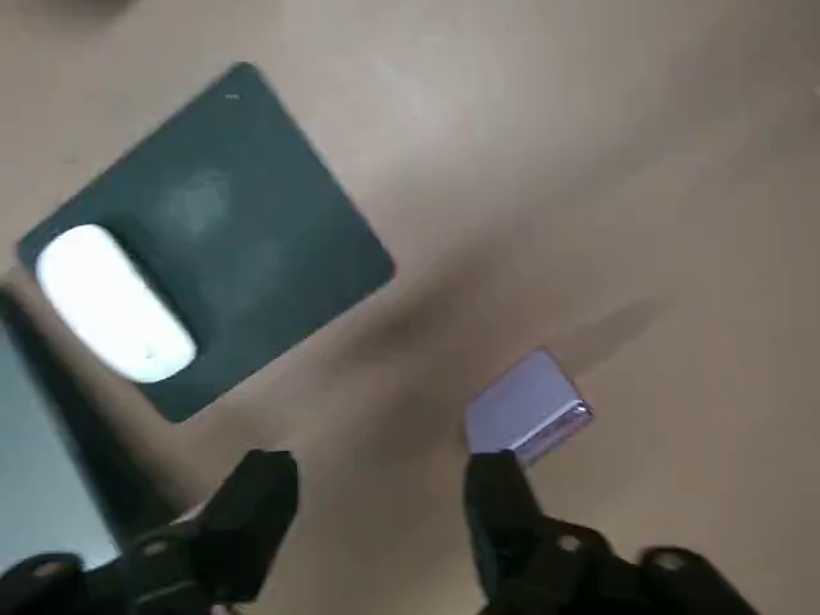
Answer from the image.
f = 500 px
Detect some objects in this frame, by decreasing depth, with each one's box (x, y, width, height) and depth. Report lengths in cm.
- dark gray mouse pad: [18, 64, 375, 358]; 32.7 cm
- white computer mouse: [36, 224, 161, 159]; 31.5 cm
- purple box: [466, 348, 127, 117]; 30.2 cm
- silver laptop: [0, 322, 119, 252]; 30.0 cm

